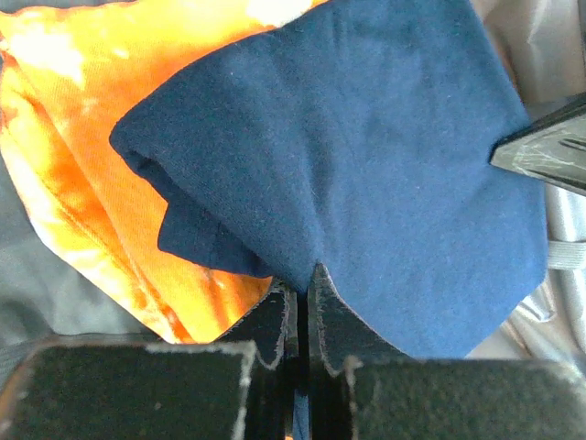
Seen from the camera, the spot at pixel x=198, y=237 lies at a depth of 15.6 cm.
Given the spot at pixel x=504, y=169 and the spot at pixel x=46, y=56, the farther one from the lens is the spot at pixel x=504, y=169.
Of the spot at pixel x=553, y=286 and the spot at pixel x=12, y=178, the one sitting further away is the spot at pixel x=553, y=286.
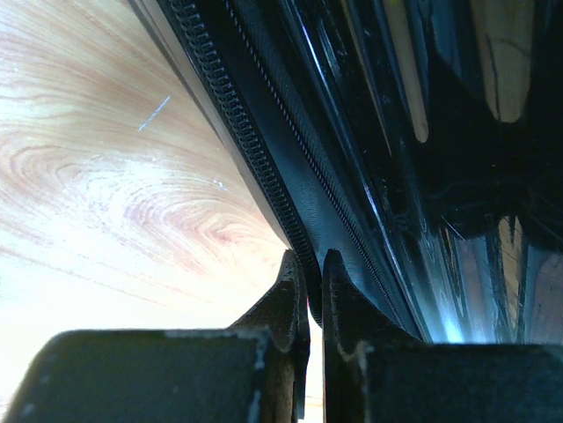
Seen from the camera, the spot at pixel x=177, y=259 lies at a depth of 23.3 cm.
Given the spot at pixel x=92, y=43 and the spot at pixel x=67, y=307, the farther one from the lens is the spot at pixel x=67, y=307.
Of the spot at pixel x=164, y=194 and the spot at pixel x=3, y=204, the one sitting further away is the spot at pixel x=164, y=194.
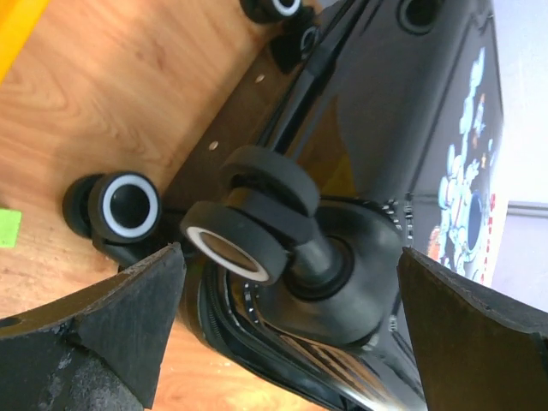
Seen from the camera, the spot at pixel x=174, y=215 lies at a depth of 31.1 cm.
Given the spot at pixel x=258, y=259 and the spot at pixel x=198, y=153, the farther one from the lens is the spot at pixel x=198, y=153.
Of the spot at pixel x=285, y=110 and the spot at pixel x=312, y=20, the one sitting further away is the spot at pixel x=312, y=20.
